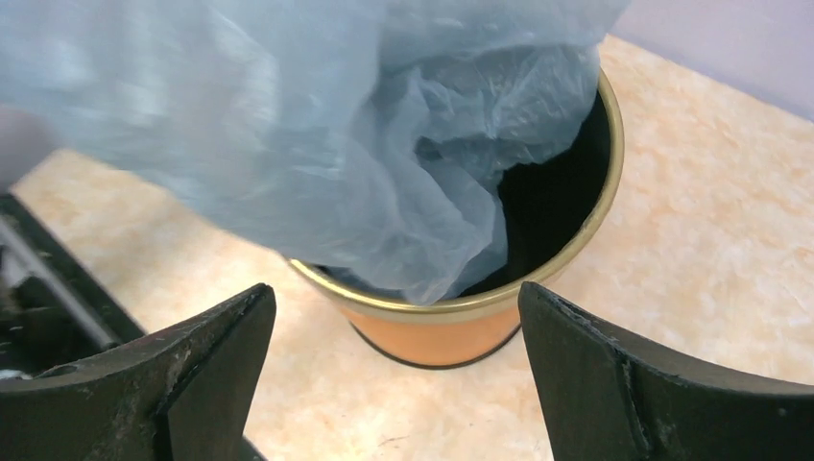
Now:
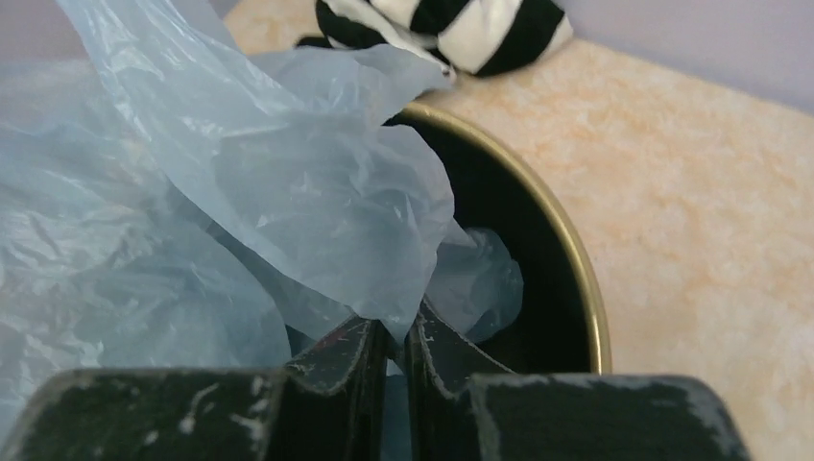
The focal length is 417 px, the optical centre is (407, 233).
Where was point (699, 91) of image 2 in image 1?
[673, 72]
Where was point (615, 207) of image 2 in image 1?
hidden
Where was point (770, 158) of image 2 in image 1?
[721, 126]
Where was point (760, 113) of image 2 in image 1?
[717, 93]
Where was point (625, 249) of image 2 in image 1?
hidden
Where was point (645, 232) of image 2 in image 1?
[624, 172]
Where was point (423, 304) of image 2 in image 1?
on the gripper
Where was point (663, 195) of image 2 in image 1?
[640, 145]
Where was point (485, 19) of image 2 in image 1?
out of view
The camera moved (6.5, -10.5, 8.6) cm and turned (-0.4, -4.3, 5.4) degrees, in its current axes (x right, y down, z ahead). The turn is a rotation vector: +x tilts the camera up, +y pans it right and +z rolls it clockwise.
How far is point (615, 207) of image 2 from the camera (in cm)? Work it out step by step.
Same point in image 1: hidden, so can't triangulate
Estimated depth ≈ 41.7 cm
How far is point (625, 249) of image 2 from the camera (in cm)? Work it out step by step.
Same point in image 1: hidden, so can't triangulate
Estimated depth ≈ 40.1 cm
